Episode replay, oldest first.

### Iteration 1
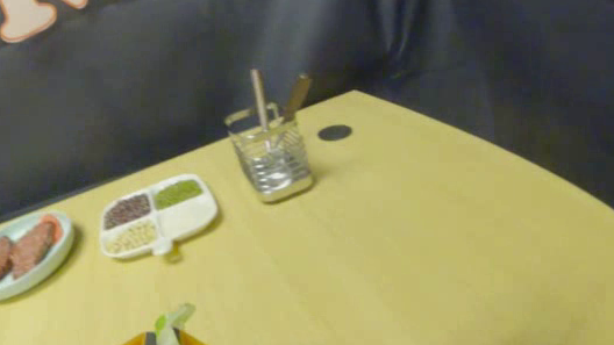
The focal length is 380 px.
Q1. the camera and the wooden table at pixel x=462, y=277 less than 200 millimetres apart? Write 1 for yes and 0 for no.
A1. 0

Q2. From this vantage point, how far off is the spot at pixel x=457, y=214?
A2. 384 millimetres

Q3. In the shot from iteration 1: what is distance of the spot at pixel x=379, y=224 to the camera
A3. 401 millimetres

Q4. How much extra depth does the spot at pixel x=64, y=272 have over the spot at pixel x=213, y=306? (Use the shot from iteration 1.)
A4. 75 millimetres


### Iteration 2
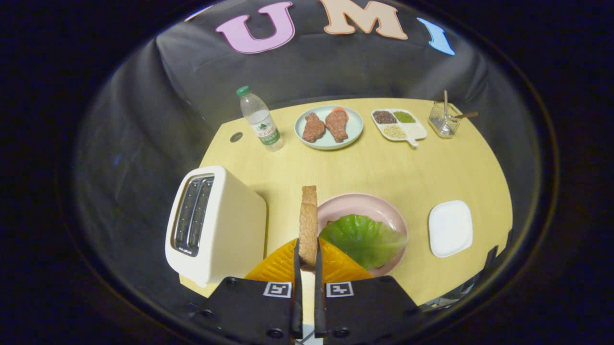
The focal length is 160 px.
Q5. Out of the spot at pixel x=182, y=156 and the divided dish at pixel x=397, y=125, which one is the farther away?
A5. The spot at pixel x=182, y=156

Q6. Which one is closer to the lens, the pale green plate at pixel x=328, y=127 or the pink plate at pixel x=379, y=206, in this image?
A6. The pink plate

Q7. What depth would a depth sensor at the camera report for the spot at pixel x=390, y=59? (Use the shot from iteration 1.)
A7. 844 millimetres

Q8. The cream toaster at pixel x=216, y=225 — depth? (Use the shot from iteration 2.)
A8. 176 millimetres

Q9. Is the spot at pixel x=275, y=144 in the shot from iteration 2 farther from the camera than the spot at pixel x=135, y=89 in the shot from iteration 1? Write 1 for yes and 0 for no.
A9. 0

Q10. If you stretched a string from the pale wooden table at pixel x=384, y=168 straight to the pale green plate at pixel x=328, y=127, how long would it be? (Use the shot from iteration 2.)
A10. 215 millimetres

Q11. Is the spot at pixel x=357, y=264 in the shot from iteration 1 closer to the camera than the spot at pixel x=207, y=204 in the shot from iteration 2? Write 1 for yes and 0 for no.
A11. 0

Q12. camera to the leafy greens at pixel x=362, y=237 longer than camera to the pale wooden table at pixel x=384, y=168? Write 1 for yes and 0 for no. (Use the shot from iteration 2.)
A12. 0

